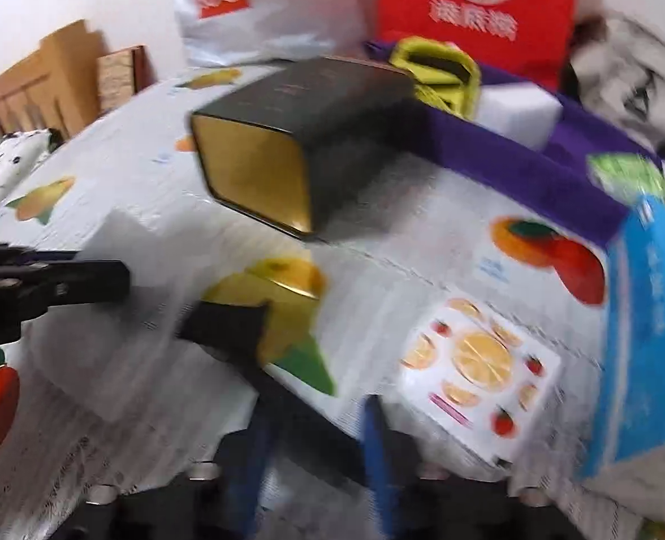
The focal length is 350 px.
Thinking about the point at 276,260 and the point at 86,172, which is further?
the point at 86,172

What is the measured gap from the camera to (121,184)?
0.734 ft

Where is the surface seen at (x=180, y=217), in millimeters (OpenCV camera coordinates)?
(-90, -33, 193)

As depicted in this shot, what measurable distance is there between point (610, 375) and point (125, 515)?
18.6 centimetres

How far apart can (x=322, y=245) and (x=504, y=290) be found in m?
0.10

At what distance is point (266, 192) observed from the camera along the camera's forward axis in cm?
17.0

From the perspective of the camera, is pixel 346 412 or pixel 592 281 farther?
pixel 592 281

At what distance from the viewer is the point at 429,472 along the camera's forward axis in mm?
73

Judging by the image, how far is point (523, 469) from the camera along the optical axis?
0.10 meters

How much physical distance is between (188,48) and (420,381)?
1.725 feet

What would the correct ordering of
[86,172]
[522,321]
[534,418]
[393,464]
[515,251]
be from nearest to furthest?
[393,464], [534,418], [522,321], [515,251], [86,172]

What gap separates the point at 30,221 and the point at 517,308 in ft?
1.13

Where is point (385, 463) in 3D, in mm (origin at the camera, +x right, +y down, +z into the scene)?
(14, 48, 77)

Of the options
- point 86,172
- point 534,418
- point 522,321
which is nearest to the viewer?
point 534,418

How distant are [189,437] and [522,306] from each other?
0.16 meters

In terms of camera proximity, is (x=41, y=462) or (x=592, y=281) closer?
(x=41, y=462)

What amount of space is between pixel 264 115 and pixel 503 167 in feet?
0.49

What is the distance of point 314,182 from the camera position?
0.500 feet

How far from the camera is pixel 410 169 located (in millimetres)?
222

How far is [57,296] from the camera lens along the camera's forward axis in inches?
4.13

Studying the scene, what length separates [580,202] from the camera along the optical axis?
178 mm

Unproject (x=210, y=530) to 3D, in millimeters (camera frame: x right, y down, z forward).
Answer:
(-25, 53, 54)

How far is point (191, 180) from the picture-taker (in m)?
0.22
